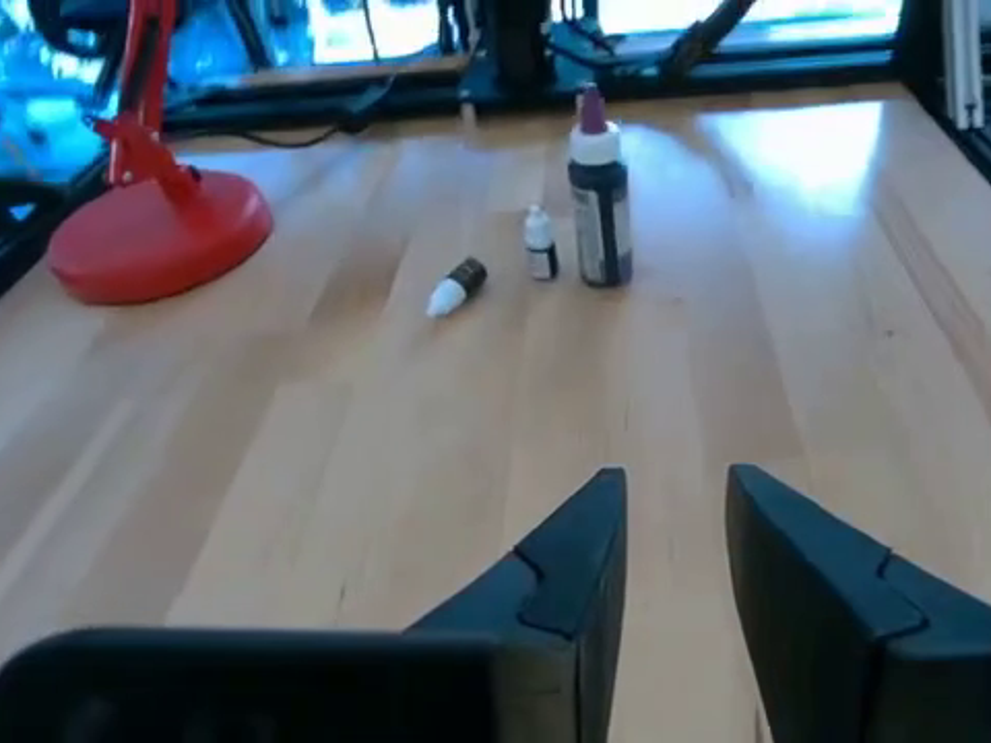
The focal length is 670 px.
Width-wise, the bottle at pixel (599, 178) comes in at three centimetres.
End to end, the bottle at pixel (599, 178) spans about eleven centimetres.
